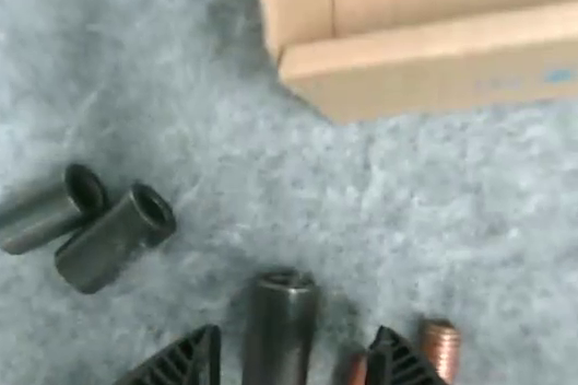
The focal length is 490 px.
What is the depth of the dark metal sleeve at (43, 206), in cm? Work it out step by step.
Real size ≈ 1.7 cm
Edges: (33, 188), (59, 235)
Apparent size = √((59 − 33)² + (235 − 188)²) = 54 px
Depth = focal length × real size / apparent size = 490 × 1.7 / 54 = 15.4 cm
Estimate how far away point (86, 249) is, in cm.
15.2
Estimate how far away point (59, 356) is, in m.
0.17
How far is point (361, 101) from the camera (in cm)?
11.0
